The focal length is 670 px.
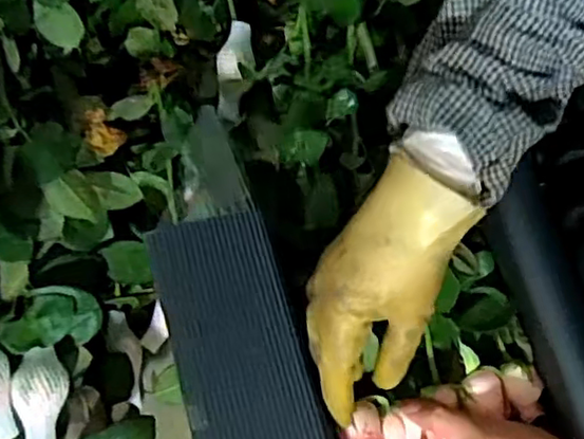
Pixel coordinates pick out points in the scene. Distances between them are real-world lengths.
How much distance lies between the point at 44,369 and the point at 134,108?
214 mm

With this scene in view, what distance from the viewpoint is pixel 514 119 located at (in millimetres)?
364

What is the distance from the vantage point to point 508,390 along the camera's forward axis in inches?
17.89

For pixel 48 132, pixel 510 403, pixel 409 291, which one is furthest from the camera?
pixel 48 132

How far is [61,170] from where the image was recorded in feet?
1.704

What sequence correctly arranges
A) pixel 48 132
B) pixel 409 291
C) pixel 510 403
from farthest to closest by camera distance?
pixel 48 132 > pixel 510 403 > pixel 409 291

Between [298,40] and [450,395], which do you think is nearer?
[450,395]

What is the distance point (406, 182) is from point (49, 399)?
0.282m

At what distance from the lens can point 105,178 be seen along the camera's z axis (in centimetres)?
55.9

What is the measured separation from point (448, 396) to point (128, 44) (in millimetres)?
430

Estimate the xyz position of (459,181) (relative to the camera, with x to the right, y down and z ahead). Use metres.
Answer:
(0.099, -0.023, 0.390)

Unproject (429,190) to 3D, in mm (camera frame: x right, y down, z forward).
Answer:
(81, -17, 390)

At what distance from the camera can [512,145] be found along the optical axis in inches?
14.54

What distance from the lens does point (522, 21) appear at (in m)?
0.375

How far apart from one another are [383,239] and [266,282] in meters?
0.109

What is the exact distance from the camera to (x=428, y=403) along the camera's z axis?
45.8 centimetres

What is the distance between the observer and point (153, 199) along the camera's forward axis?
0.656m

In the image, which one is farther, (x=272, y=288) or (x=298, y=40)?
(x=298, y=40)

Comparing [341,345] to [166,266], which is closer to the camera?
[341,345]

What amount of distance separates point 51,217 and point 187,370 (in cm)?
16.9

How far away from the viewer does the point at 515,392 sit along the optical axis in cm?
45.1

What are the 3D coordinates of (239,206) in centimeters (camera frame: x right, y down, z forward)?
(-3.4, -0.8, 48.7)
